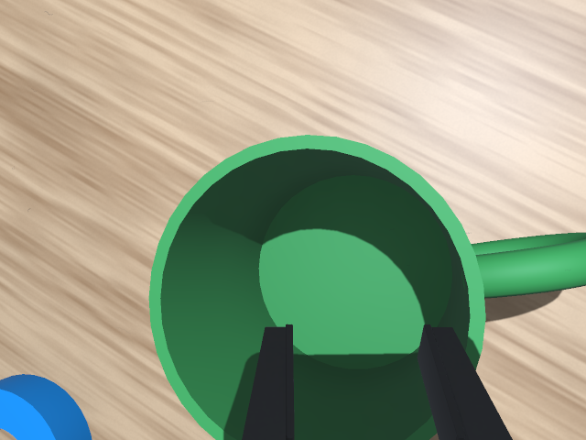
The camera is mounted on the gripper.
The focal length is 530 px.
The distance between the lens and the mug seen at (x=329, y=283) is 0.19 meters.
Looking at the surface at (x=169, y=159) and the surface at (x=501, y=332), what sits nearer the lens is the surface at (x=501, y=332).
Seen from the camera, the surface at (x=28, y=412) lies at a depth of 0.21 meters.
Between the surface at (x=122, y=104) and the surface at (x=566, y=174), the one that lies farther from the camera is the surface at (x=122, y=104).
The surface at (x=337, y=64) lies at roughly 0.19 meters from the camera.
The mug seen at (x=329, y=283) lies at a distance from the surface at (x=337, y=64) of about 0.08 meters.
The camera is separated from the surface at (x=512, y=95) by 0.18 meters.
